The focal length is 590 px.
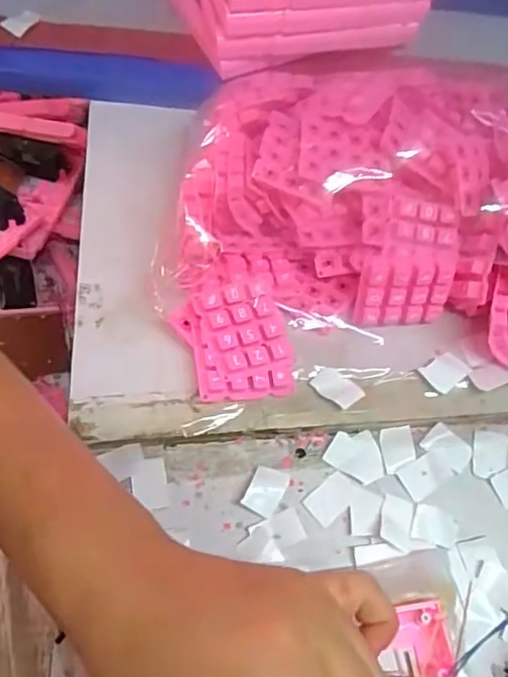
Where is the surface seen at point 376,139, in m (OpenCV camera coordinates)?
(0.078, -0.125, 0.376)

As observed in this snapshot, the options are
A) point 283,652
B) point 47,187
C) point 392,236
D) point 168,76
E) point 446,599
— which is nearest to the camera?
point 283,652

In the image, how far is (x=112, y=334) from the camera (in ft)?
1.256

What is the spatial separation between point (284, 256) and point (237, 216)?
1.62 inches

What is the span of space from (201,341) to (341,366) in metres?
0.090

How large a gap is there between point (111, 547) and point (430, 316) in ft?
0.813

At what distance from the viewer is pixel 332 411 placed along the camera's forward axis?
0.356 m

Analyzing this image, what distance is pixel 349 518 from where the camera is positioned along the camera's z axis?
337 millimetres

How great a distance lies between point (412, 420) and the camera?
35.7 cm

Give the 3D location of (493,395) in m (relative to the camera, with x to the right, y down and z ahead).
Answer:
(0.150, 0.036, 0.362)

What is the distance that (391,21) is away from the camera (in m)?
0.466

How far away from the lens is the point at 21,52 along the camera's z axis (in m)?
0.492

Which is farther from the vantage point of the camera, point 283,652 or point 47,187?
point 47,187

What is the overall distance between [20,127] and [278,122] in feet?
1.562

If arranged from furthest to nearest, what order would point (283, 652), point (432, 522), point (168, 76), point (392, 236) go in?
point (168, 76)
point (392, 236)
point (432, 522)
point (283, 652)

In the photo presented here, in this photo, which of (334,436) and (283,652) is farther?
(334,436)

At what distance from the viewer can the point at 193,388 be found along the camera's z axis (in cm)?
36.3

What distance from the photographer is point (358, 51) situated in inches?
18.88

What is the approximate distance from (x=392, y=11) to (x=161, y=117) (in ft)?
0.643

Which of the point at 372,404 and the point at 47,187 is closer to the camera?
the point at 372,404

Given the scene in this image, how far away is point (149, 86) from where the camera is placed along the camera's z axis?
0.485 metres

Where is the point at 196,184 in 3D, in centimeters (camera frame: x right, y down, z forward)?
(-3.5, -9.3, 36.7)

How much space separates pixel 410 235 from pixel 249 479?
179 mm
